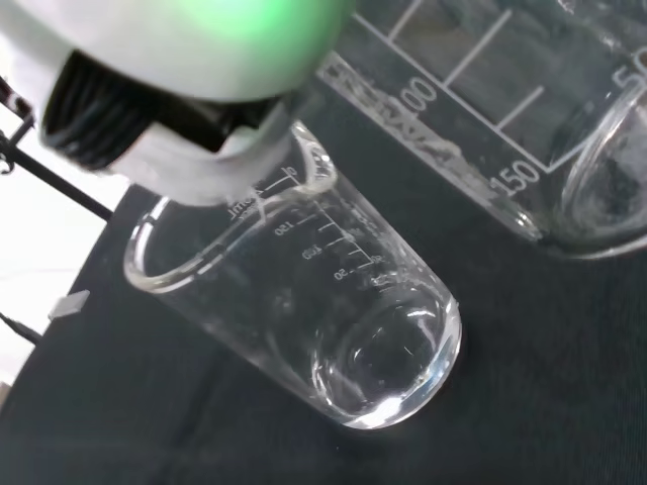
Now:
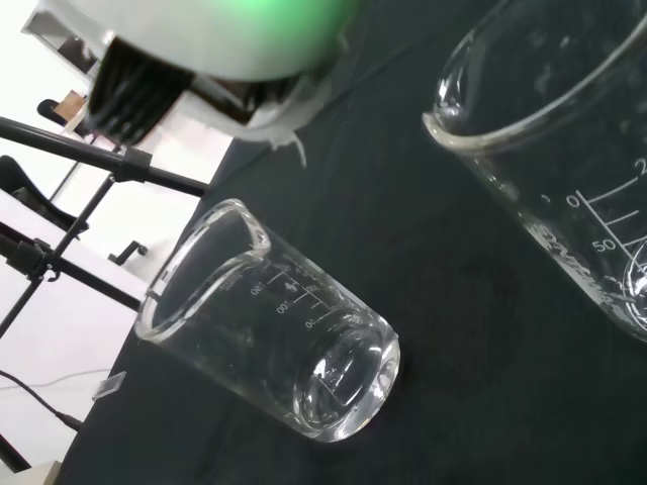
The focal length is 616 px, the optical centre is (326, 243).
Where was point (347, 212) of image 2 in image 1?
[378, 135]
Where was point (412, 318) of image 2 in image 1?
[477, 283]
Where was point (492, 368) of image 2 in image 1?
[606, 368]
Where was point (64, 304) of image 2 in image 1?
[17, 198]
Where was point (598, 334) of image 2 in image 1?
out of view
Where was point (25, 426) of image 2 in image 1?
out of view
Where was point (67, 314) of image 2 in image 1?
[20, 209]
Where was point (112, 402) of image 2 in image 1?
[72, 326]
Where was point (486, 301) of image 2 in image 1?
[591, 275]
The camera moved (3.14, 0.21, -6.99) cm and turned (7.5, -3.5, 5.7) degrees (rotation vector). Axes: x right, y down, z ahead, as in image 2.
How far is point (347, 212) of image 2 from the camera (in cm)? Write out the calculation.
Match in image 1: (378, 135)
Lens distortion: small
Without the rotation = (378, 135) rotated by (-7.5, 3.5, -5.7) degrees = (408, 210)
Parallax in x = 408 − 347 = 61 px
Pixels from centre = 408 − 326 = 82 px
Depth = (focal length × move right − pixels from centre × move ahead) / parallax = (616 × 3.14 − 82 × (-6.99)) / 61 = (1934.24 − (-573.18)) / 61 = 2507.42 / 61 = 41.1 cm
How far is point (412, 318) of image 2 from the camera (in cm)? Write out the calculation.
Match in image 1: (477, 283)
Lens distortion: small
Without the rotation = (477, 283) rotated by (-7.5, 3.5, -5.7) degrees = (528, 349)
Parallax in x = 528 − 412 = 116 px
Pixels from centre = 528 − 326 = 202 px
Depth = (focal length × move right − pixels from centre × move ahead) / parallax = (616 × 3.14 − 202 × (-6.99)) / 116 = (1934.24 − (-1411.98)) / 116 = 3346.22 / 116 = 28.8 cm
